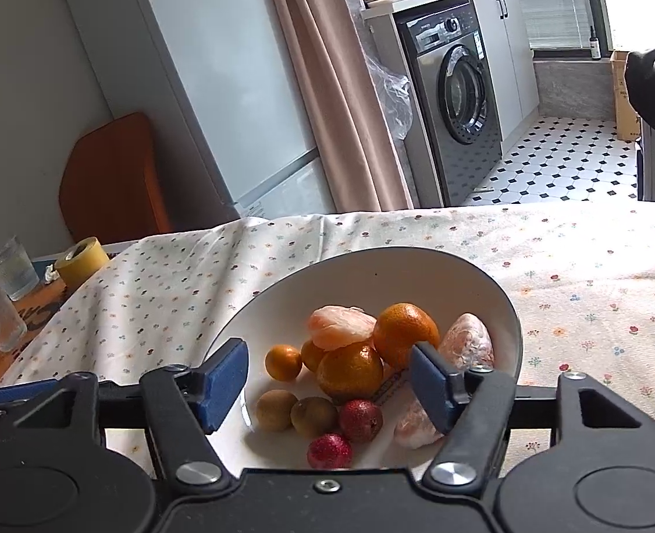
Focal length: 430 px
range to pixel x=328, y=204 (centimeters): 129.4
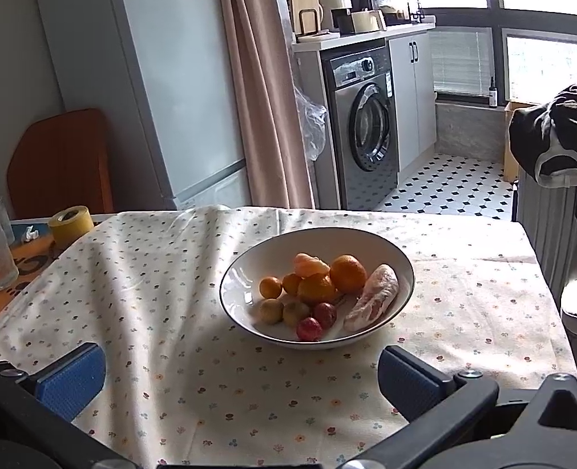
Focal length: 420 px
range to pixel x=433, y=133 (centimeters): 272.2
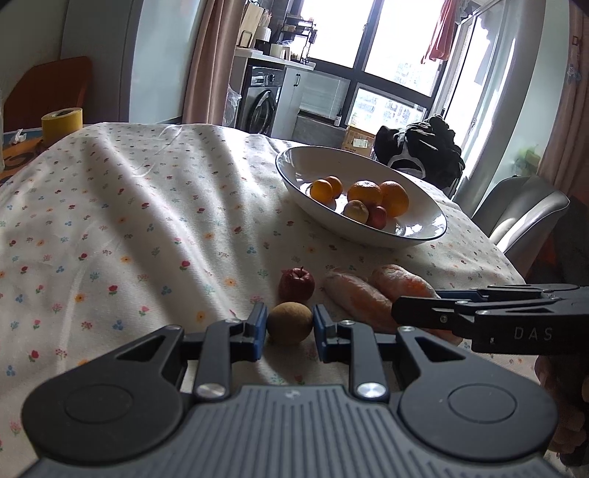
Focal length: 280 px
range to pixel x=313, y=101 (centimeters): 257.8
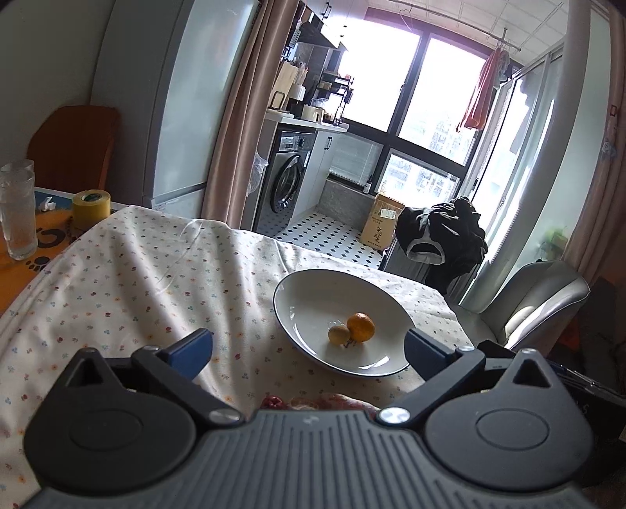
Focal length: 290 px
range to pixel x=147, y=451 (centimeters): 4.3
